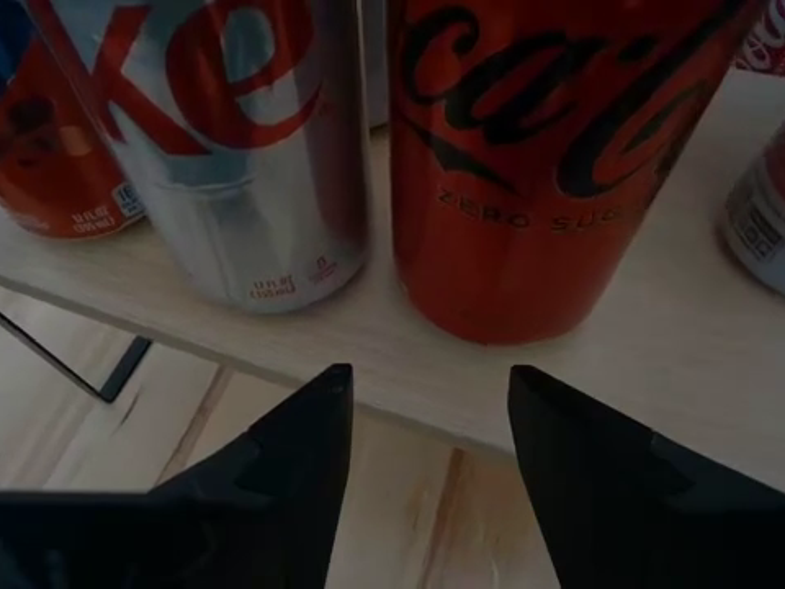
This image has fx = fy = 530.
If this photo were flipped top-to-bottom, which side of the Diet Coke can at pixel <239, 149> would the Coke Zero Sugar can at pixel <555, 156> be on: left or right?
right
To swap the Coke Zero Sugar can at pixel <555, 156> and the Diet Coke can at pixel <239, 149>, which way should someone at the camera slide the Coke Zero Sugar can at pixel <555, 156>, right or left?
left
